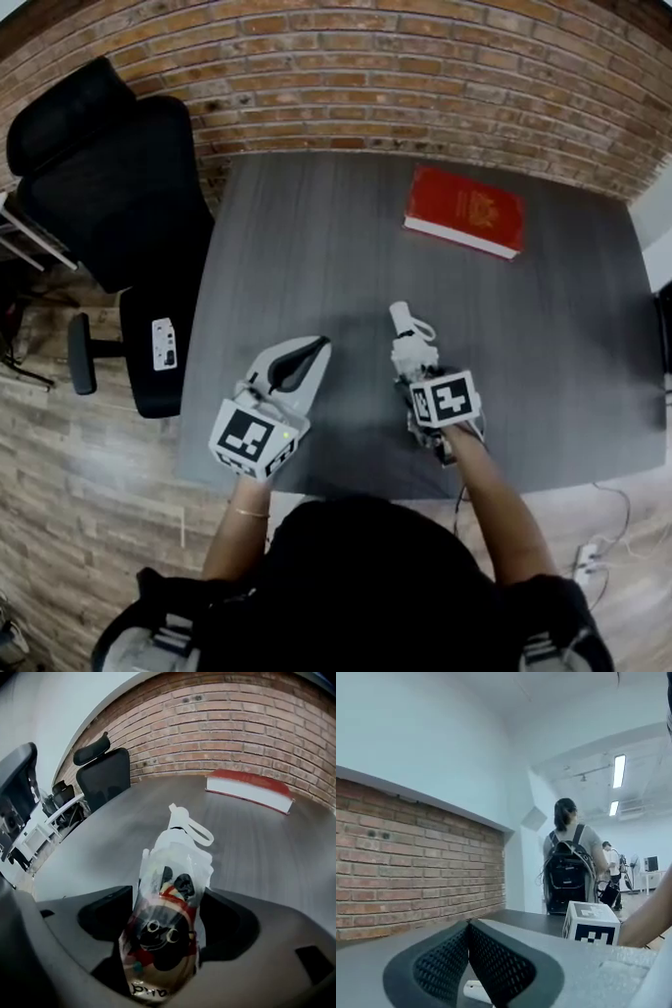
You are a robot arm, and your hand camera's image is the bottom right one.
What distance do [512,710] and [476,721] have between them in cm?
93.2

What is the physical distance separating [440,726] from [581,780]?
11.744ft

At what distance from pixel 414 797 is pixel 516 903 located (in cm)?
121.1

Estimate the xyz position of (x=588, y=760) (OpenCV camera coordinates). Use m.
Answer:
(1.851, -1.662, 2.875)

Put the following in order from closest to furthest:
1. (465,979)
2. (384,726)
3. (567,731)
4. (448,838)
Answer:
1. (465,979)
2. (384,726)
3. (448,838)
4. (567,731)

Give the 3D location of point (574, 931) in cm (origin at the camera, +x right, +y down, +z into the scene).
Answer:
(10.2, 12.2, 18.2)

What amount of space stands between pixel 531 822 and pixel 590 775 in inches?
110.74

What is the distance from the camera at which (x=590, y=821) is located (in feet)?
17.189

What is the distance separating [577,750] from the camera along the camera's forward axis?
1392 millimetres

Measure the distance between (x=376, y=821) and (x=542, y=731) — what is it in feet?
6.352

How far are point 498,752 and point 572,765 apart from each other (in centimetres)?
226.4

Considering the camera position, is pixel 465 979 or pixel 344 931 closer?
pixel 465 979

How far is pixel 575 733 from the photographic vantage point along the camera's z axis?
1.356m

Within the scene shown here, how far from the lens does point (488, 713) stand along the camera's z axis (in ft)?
5.227

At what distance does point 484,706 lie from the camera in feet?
5.131

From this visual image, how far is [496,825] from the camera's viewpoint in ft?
4.204

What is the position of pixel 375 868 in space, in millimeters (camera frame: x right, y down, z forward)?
(-601, 137, 525)

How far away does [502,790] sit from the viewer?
1395 millimetres

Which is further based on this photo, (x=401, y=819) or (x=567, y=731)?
(x=567, y=731)

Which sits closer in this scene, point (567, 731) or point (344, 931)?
point (344, 931)

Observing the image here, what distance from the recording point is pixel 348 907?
1.248 feet

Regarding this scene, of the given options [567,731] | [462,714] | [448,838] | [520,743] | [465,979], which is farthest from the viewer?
[520,743]

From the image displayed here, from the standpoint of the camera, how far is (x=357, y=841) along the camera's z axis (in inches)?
18.42
